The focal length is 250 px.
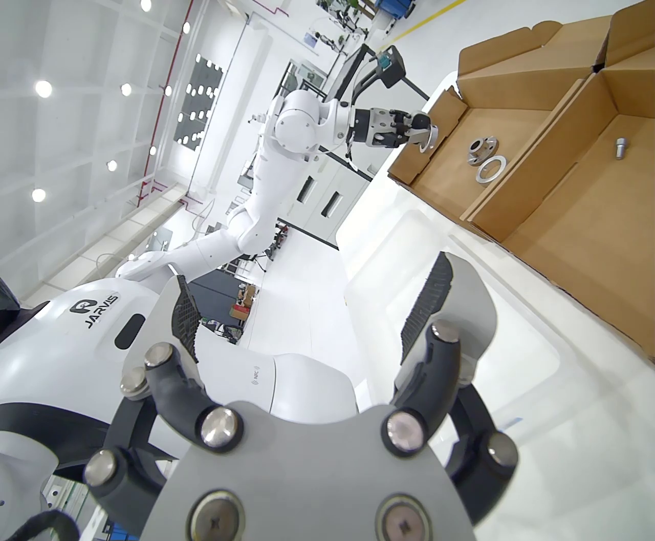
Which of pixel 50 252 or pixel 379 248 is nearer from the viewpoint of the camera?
pixel 379 248

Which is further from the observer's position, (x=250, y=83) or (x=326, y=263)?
(x=250, y=83)

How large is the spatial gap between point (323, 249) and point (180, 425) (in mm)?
3272

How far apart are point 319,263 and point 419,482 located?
10.520 feet

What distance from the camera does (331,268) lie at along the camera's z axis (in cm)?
281.3

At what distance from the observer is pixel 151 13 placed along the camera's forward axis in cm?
404.9

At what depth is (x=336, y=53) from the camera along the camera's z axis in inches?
194.60

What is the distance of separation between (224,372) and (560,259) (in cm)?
51.0

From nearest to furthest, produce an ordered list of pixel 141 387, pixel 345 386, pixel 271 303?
1. pixel 141 387
2. pixel 345 386
3. pixel 271 303

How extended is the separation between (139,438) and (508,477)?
0.10m

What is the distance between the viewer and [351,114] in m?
0.43

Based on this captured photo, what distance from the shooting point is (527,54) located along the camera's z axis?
1.440 ft

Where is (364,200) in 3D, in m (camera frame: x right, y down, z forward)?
(0.172, -0.211, 0.835)

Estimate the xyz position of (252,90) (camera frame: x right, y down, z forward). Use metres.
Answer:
(-1.374, -3.873, 5.445)

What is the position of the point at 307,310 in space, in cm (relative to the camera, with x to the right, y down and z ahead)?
(-8.1, 58.8, 299.6)

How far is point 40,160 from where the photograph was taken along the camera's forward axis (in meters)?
3.58

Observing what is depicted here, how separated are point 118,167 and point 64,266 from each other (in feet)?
7.63

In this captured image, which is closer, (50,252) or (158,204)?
(50,252)

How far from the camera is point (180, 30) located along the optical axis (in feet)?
15.91

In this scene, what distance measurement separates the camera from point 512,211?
30.2cm

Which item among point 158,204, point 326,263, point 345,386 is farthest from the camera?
point 158,204

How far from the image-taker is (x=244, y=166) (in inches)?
236.06

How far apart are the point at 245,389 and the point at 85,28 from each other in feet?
18.50
